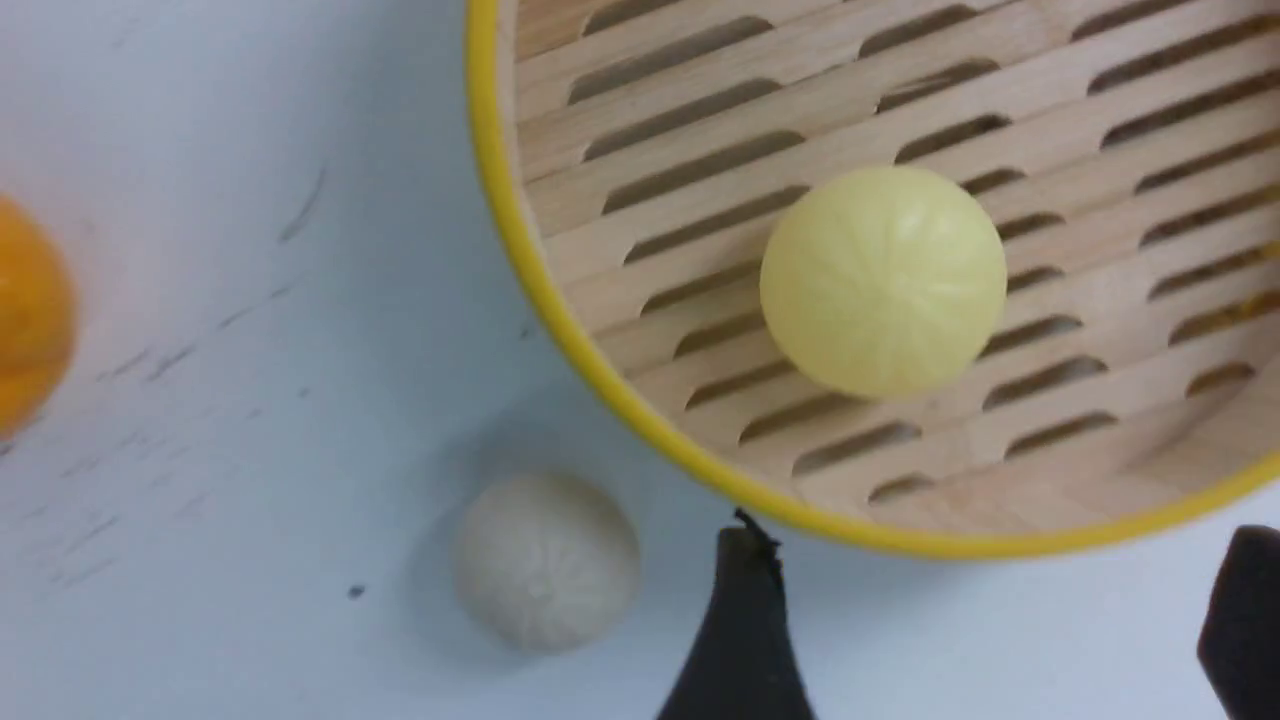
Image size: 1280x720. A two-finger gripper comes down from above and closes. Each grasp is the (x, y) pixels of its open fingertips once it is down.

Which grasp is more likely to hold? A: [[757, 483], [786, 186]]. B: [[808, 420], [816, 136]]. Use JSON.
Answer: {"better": "B", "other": "slips"}

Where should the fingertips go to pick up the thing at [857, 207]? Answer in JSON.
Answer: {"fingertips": [[855, 430], [872, 126]]}

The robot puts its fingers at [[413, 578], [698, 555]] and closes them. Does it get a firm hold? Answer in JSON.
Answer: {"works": true}

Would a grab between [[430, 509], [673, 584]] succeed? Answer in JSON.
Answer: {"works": true}

